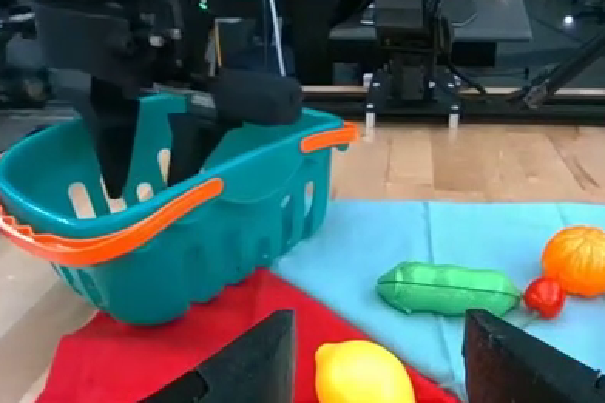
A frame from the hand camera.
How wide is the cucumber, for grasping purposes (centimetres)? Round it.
3 centimeters.
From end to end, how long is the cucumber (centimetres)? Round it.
9 centimeters.
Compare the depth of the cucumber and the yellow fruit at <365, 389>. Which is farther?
The cucumber.
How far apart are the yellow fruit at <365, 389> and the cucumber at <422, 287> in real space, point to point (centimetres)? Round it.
10 centimeters.
